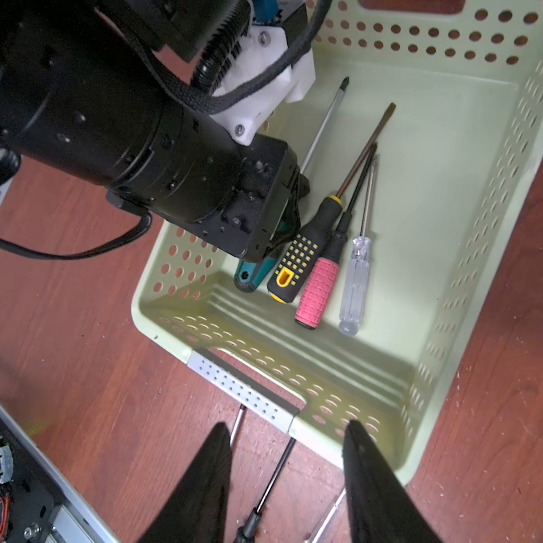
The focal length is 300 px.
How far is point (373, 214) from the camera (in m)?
0.259
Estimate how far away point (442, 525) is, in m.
0.210
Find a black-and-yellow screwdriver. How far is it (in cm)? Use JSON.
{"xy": [305, 250], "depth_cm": 25.3}
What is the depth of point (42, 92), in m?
0.097
